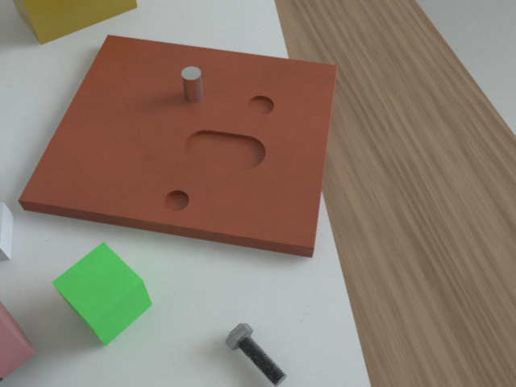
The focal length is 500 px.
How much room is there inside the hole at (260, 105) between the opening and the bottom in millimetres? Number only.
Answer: 3
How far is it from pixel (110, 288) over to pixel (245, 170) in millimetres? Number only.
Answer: 106
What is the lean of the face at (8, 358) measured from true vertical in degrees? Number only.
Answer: 12
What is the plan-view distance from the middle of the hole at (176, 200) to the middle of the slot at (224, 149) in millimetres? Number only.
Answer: 46
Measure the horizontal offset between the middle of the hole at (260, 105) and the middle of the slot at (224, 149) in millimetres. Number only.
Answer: 43
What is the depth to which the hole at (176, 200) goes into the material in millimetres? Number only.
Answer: 4
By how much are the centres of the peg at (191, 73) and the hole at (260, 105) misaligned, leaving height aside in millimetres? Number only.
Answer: 44
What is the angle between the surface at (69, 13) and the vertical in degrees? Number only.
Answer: 0
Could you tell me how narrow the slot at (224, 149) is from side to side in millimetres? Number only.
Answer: 27
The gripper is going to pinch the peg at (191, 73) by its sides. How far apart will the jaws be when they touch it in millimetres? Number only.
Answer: 12
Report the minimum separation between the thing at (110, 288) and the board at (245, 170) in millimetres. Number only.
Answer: 26
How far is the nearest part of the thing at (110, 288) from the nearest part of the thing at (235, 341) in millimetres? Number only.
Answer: 44
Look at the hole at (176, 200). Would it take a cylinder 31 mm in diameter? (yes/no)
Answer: No
